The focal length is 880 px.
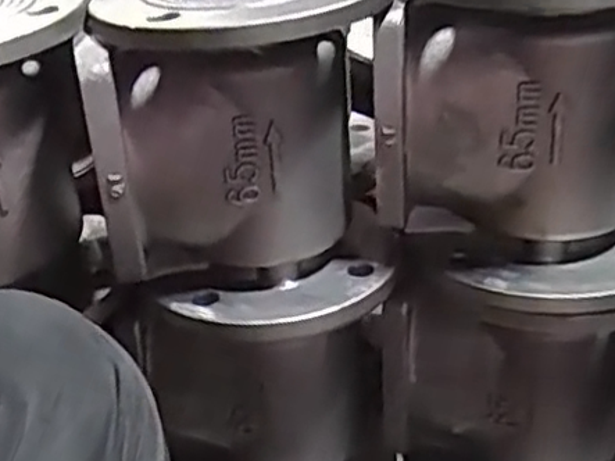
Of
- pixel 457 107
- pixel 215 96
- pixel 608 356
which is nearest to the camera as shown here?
pixel 215 96

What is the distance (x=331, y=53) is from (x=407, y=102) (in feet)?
0.18

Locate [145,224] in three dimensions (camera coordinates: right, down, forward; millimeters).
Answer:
(-94, -4, 508)

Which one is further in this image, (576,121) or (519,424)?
(519,424)

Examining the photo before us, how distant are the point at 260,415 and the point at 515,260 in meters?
0.20

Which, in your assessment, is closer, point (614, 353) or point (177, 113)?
point (177, 113)

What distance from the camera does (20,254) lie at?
0.54m

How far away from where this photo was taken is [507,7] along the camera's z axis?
18.53 inches

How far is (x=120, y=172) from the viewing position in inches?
18.37

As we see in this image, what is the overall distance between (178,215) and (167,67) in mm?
89

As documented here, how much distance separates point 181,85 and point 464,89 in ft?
0.54

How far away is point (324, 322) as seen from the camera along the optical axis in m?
0.54

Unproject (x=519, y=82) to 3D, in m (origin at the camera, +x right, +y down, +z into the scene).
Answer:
(0.116, -0.082, 0.508)

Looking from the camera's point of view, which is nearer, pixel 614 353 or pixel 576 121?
pixel 576 121

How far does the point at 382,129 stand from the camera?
0.51 meters

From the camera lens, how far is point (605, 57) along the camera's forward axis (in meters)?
0.51

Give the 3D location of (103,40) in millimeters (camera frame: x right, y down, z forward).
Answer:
(-111, -104, 472)

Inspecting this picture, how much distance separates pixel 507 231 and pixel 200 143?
199 millimetres

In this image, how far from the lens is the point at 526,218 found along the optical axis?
0.54m

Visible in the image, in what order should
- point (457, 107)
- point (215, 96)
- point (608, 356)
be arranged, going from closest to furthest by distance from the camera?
1. point (215, 96)
2. point (457, 107)
3. point (608, 356)

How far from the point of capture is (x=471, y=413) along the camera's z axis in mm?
632

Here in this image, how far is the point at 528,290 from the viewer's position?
1.761ft

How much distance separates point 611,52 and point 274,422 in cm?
32.0
